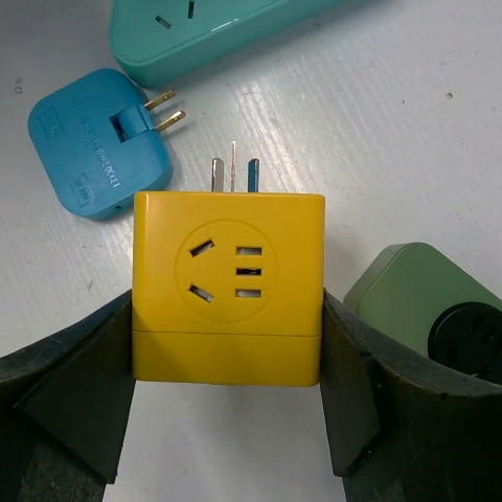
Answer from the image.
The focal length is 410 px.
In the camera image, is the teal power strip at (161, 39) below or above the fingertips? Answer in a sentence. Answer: In the camera image, the teal power strip at (161, 39) is above the fingertips.
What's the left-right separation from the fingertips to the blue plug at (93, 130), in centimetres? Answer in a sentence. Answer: Centering the tool tip on the blue plug at (93, 130) calls for a sideways translation of 6.7 cm to the left.
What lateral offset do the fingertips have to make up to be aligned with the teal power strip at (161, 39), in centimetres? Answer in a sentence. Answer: Measured left/right from the fingertips, the teal power strip at (161, 39) sits 3.2 cm to the left.
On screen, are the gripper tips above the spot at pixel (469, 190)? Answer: No.
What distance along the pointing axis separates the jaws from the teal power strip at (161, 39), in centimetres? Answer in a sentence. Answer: The gripper's remaining advance to be level with the teal power strip at (161, 39) is 10.7 cm.
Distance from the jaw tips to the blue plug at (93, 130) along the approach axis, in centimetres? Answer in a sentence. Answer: Moving straight along its axis, the tool tip reaches the level of the blue plug at (93, 130) after 8.8 cm.
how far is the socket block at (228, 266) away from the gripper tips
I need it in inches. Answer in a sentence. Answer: From the fingertips, the distance to the socket block at (228, 266) comes to 1.2 in.
